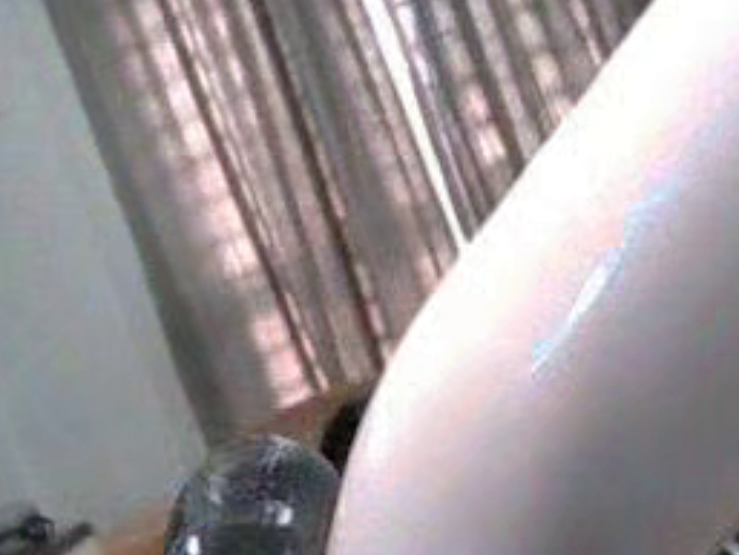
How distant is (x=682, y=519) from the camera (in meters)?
0.062

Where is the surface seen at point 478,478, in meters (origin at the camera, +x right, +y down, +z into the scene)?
(0.006, 0.011, 0.063)

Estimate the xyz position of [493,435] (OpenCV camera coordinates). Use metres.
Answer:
(0.007, 0.009, 0.063)

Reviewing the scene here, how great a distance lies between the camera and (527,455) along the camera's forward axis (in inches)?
2.45

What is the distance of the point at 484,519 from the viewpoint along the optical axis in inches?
2.47

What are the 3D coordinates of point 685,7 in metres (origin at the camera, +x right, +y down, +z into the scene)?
(0.018, -0.015, 0.067)

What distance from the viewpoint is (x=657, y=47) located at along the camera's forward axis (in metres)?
0.067

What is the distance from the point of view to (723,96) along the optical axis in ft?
0.204

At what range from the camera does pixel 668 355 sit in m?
0.061

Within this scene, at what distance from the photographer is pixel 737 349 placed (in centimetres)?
6.1

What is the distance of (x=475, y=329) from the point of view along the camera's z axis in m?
0.067

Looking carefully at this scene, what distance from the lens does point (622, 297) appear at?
6.2cm
